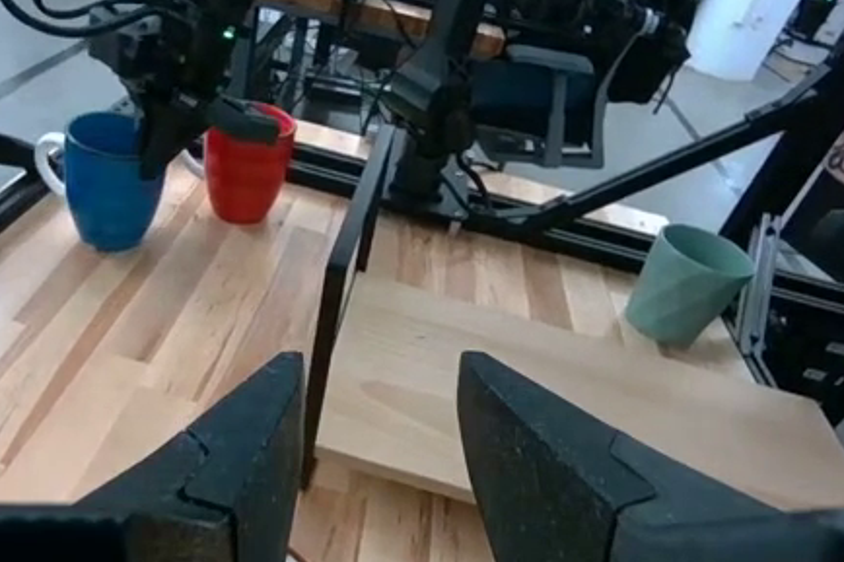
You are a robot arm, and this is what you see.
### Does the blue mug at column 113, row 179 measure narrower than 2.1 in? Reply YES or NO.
NO

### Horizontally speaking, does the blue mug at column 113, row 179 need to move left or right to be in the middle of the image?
right

